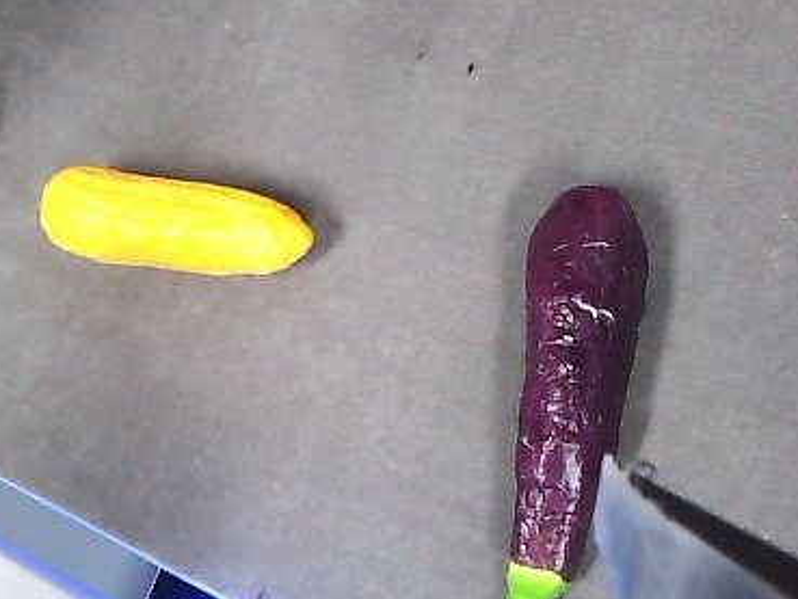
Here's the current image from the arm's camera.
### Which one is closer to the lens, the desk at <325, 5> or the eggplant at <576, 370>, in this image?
eggplant

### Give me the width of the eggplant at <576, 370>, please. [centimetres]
3.6

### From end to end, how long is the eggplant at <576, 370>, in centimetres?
15.2

